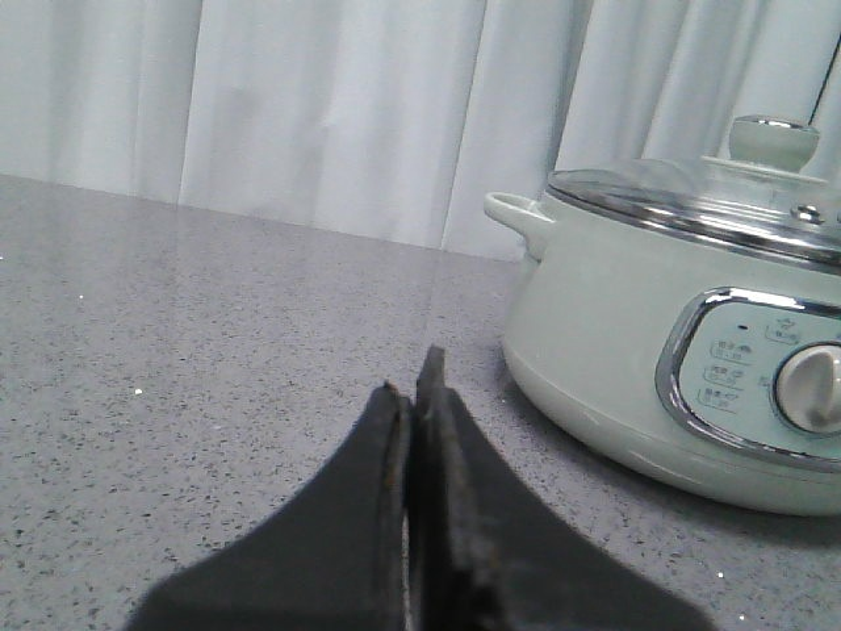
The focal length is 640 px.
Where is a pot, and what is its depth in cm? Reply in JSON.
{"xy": [685, 355], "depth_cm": 29.4}
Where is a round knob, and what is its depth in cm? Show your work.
Position in the image: (775, 142)
Edges: (768, 166), (777, 118)
Apparent size = √((777 − 768)² + (166 − 118)²) = 49 px
Real size ≈ 2.6 cm
Depth = focal length × real size / apparent size = 640 × 2.6 / 49 = 34.0 cm
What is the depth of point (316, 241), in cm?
72.7
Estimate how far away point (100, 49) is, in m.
0.720
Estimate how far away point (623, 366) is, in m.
0.317
